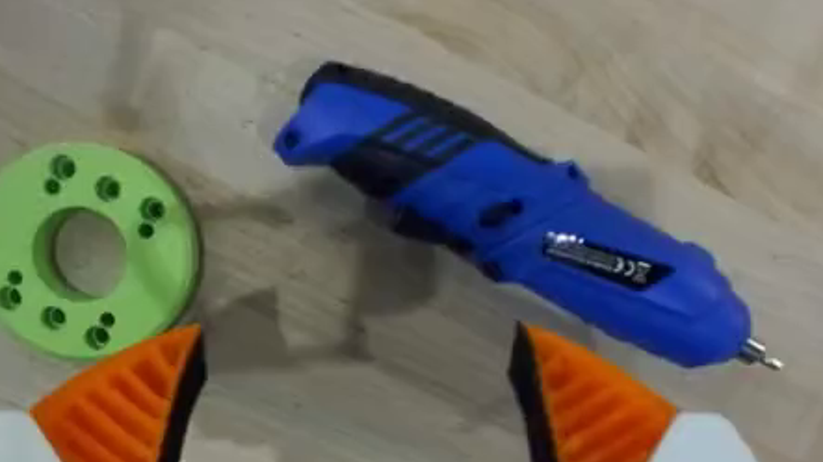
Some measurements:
Measured along its longest side, the blue screwdriver @ (521,188) is about 0.19 metres.
Measured in 3D, the distance from the lime-green disc @ (86,249) to the blue screwdriver @ (521,188) is 0.17 metres.
